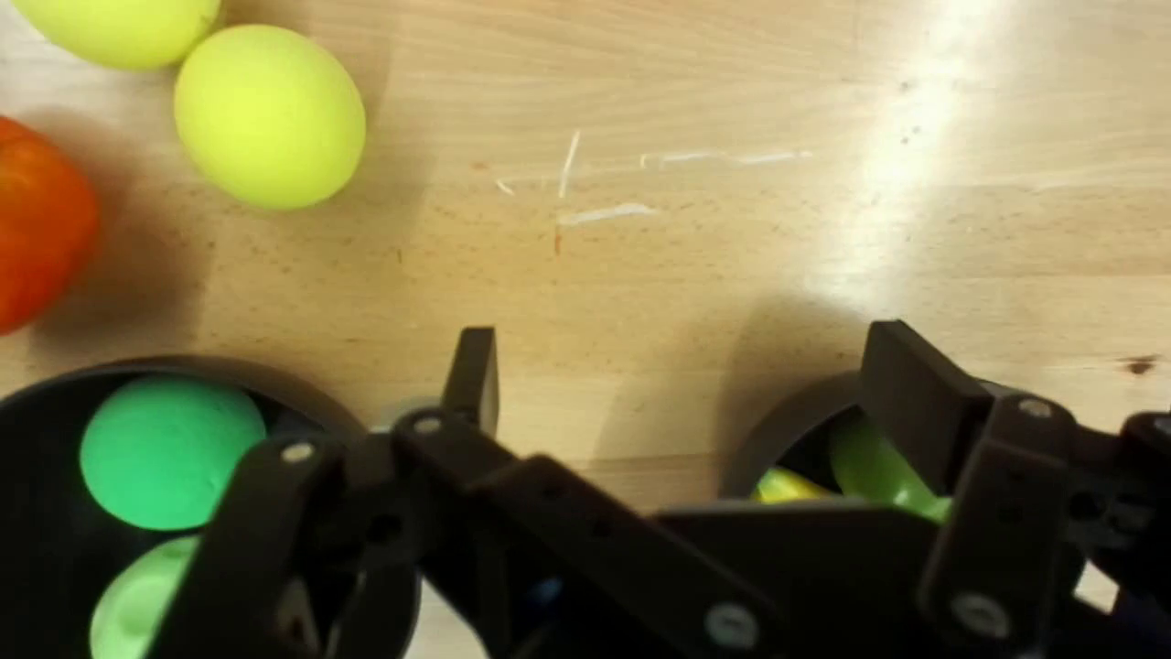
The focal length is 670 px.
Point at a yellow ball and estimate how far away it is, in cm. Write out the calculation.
Pixel: (270, 113)
Edge pixels: (225, 191), (313, 44)
Size in the image = √((313 - 225)² + (191 - 44)²) = 171 px
True size ≈ 5.7 cm
Distance = focal length · true size / size in the image = 670 · 5.7 / 171 = 22.3 cm
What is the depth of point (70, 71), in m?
0.256
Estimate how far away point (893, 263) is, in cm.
30.7
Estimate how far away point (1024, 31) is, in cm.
28.7
